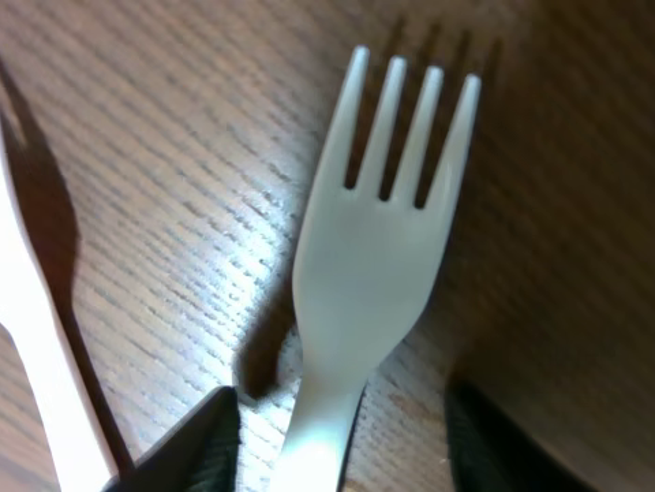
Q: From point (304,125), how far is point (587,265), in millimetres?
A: 57
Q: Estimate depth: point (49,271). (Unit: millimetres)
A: 103
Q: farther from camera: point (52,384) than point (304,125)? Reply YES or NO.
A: YES
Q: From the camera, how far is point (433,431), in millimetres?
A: 98
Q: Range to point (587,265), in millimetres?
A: 77
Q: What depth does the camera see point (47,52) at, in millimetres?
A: 84
